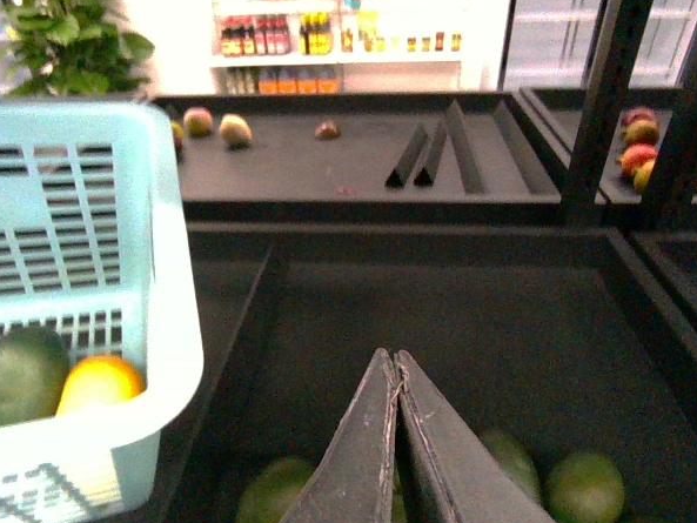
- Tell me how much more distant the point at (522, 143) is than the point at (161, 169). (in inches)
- 32.8 in
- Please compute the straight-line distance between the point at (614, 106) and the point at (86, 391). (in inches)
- 29.8 in
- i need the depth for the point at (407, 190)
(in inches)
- 41.5 in
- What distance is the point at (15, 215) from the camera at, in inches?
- 15.0 in
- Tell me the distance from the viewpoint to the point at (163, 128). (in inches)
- 13.9 in
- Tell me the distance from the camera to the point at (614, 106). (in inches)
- 27.1 in
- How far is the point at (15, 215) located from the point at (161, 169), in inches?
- 6.2 in
